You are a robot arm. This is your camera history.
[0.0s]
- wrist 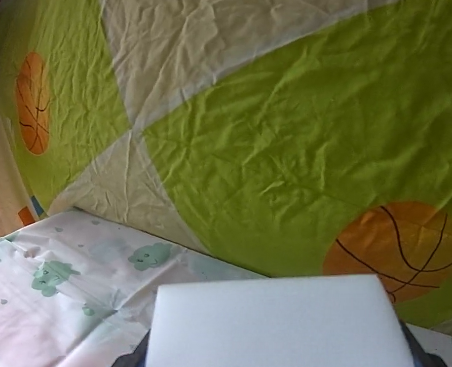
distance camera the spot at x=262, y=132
about 28.8 centimeters
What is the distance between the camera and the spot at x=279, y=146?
about 28.5 centimeters
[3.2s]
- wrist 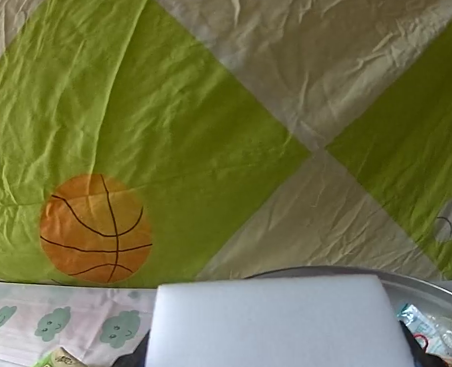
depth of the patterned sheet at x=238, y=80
about 28.1 centimeters
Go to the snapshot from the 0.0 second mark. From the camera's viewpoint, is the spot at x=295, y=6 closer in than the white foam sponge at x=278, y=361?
nope
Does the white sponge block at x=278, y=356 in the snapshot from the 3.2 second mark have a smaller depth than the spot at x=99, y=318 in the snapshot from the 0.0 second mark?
yep
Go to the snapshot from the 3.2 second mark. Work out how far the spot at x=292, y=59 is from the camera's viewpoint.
about 27.8 centimeters
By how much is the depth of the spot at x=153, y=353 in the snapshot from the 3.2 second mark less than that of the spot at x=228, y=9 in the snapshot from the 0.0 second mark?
19.4 centimeters
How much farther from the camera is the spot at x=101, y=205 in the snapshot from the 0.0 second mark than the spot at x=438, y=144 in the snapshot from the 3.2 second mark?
9.2 centimeters
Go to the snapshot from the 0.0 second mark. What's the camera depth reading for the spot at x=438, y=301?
about 27.5 centimeters
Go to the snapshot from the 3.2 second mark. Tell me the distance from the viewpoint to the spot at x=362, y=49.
about 27.6 centimeters
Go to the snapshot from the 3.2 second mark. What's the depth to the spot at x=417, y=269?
about 34.7 centimeters
